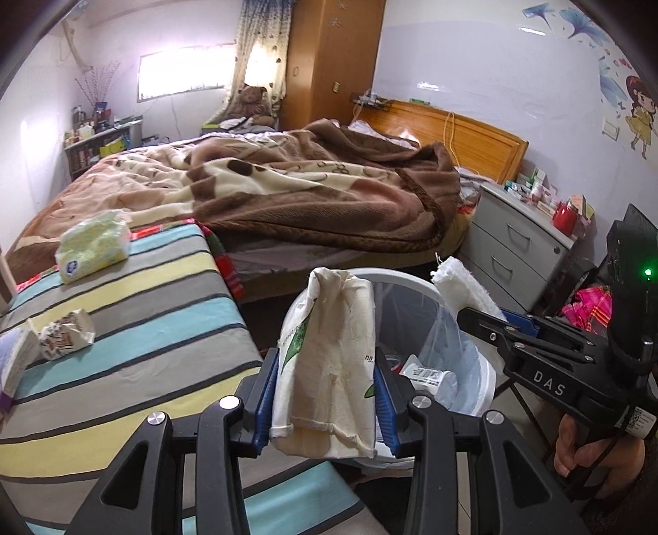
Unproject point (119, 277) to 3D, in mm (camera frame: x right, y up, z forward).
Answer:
(-290, 15, 266)

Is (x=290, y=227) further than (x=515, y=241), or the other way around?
(x=515, y=241)

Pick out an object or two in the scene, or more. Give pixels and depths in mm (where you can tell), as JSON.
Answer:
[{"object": "bed", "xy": [263, 185], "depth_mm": 643}, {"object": "flattened beige paper cup", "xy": [329, 362], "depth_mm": 111}, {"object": "green tissue pack", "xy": [94, 243]}, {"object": "teddy bear", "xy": [251, 103], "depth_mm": 1836}, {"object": "low table", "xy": [135, 312], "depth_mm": 231}, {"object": "orange wooden headboard", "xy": [460, 131], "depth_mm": 1020}]

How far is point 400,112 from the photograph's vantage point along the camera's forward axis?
4.431 feet

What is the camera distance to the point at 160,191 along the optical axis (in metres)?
0.572

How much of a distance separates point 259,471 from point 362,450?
0.366ft

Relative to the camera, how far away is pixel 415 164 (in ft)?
2.768

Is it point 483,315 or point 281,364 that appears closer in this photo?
point 281,364

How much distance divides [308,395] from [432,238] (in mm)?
678

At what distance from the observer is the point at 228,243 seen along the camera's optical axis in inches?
18.55

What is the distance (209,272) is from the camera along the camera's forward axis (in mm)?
298

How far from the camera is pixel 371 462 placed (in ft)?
0.535

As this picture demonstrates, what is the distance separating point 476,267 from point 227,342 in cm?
91.1

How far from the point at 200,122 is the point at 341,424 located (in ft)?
8.920

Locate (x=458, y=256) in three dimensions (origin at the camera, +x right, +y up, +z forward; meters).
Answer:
(0.521, 0.128, 0.897)

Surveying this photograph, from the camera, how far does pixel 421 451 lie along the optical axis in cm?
5.4

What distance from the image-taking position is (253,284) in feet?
1.773

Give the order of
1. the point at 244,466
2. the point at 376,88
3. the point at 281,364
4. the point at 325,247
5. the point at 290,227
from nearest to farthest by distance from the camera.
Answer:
the point at 281,364
the point at 244,466
the point at 290,227
the point at 325,247
the point at 376,88
